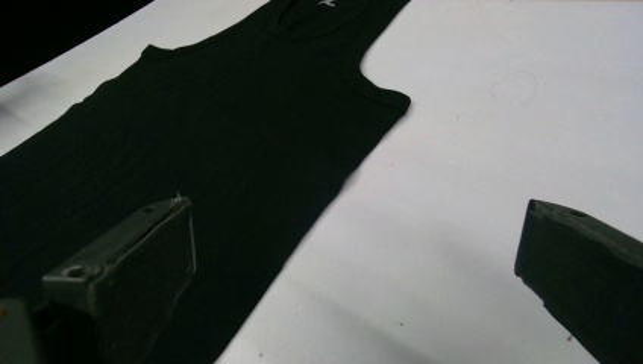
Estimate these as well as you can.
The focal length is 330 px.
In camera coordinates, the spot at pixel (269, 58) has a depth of 34.7 cm.
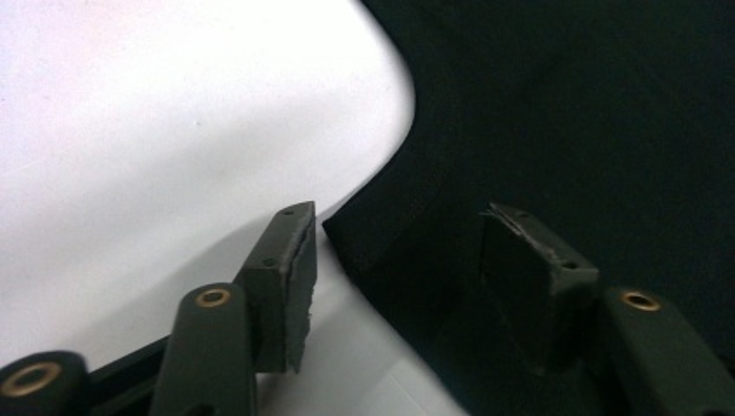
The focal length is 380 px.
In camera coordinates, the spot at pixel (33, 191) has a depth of 10.3 cm.
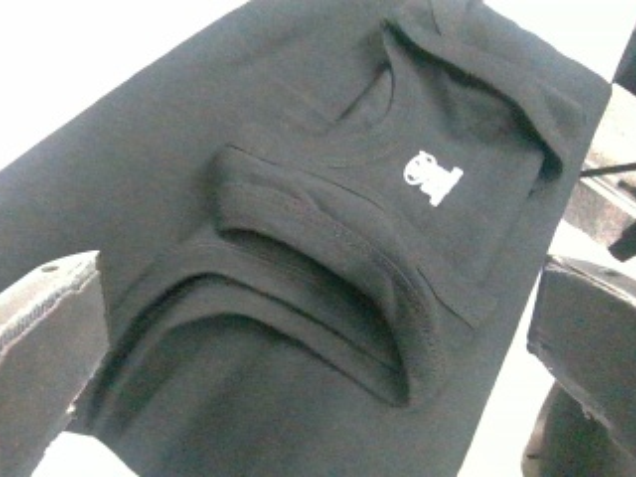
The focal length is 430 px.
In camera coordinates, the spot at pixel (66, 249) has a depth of 16.2 cm.
